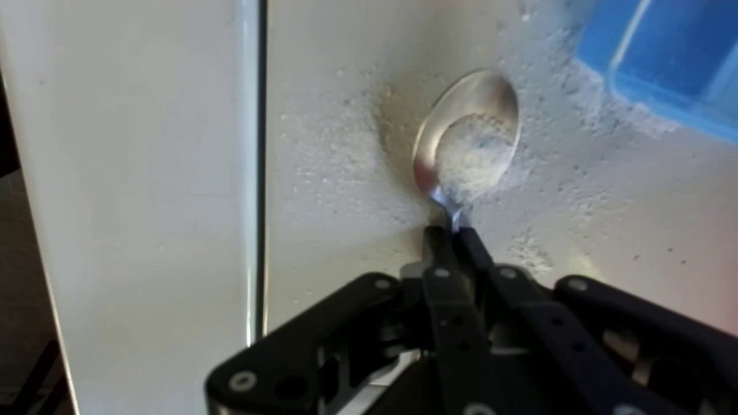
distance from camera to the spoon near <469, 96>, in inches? 5.8 in
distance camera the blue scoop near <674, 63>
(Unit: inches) 5.6 in
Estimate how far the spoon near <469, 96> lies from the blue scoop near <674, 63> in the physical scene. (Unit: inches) 2.7 in
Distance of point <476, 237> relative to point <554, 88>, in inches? 2.3 in
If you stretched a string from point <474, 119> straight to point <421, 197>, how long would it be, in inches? 1.4 in
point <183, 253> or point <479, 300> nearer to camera Point <479, 300>
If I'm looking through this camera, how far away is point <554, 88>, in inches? 5.8 in
